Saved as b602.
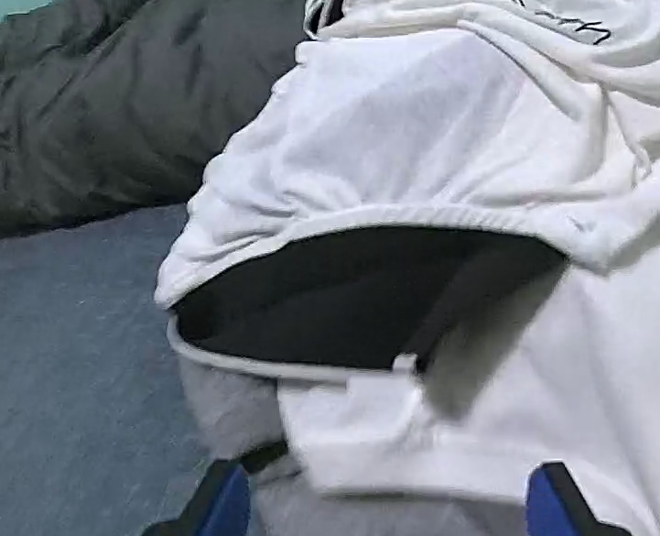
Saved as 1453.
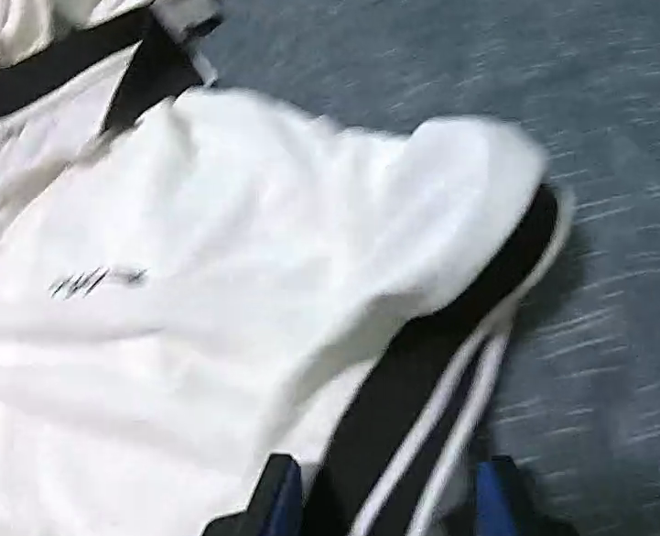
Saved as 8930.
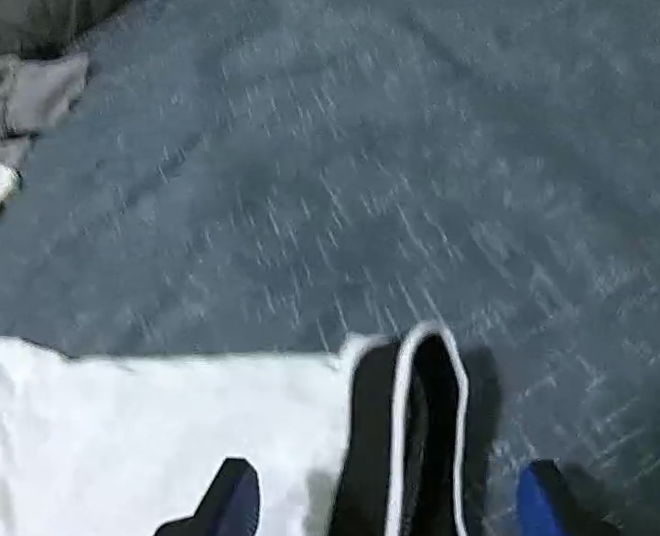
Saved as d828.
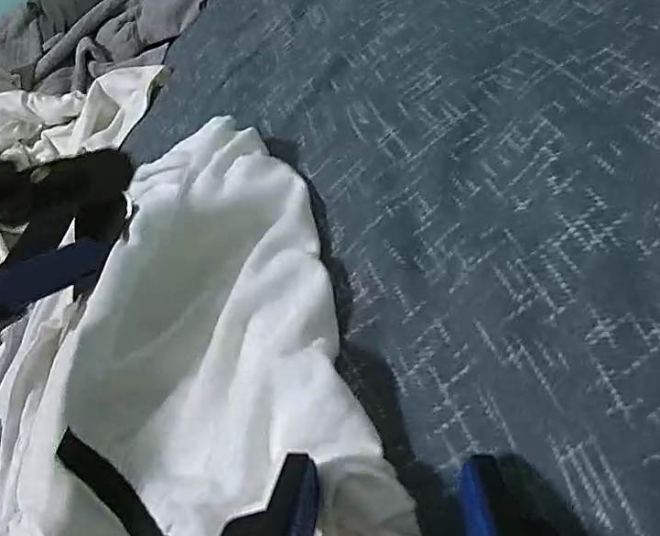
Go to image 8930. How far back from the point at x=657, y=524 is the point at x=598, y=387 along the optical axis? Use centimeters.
2.7 cm
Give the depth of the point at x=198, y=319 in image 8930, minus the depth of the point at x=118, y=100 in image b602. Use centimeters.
-29.9 cm
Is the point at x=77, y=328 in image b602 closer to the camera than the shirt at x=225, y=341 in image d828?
no
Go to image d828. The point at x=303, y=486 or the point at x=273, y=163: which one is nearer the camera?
the point at x=303, y=486
